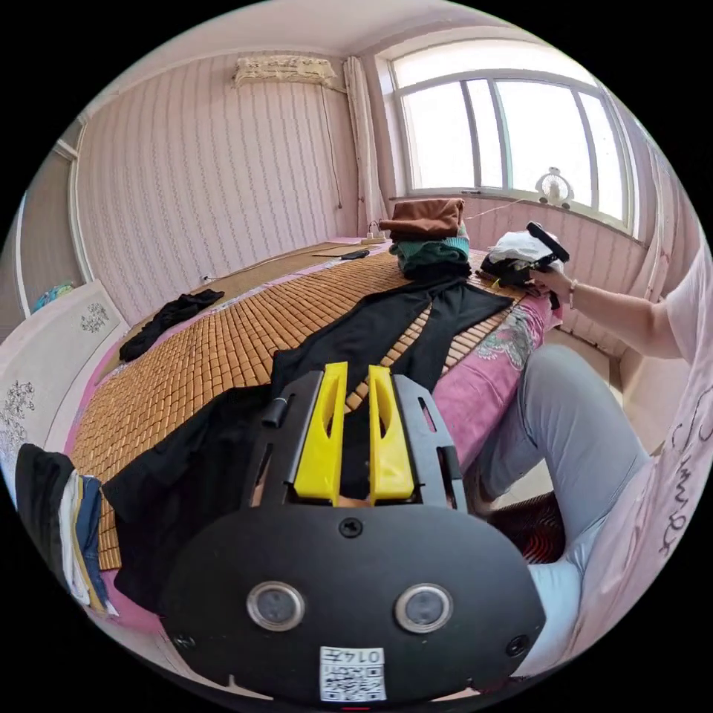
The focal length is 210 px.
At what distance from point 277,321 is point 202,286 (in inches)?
76.37

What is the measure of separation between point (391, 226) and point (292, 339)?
692mm

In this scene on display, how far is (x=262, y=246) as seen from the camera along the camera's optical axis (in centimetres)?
211.4

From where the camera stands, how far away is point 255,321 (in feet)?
2.55

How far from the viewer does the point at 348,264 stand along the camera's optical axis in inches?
50.06

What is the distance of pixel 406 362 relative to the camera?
0.45m

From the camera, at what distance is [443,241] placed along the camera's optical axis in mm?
736

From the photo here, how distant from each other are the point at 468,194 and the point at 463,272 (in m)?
1.69

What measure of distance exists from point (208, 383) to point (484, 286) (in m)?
1.06

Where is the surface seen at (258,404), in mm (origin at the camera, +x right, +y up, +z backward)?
(-206, -84, -396)

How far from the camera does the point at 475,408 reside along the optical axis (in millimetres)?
358

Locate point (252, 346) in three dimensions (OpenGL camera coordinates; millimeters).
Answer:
(-343, 55, -628)

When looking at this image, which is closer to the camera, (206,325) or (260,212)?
(206,325)

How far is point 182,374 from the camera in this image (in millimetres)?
564

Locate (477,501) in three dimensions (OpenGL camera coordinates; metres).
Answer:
(0.493, -0.569, -0.666)

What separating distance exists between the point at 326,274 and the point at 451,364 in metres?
0.95

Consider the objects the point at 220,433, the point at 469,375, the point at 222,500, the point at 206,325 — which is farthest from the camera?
the point at 206,325

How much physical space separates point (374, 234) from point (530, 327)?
6.163 feet

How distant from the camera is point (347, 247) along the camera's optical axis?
178.2 cm

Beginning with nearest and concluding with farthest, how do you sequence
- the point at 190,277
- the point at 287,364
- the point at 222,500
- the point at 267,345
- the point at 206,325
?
the point at 222,500, the point at 287,364, the point at 267,345, the point at 206,325, the point at 190,277

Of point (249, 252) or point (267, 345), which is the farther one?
point (249, 252)

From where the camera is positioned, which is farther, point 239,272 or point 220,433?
point 239,272

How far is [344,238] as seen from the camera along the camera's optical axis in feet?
7.92
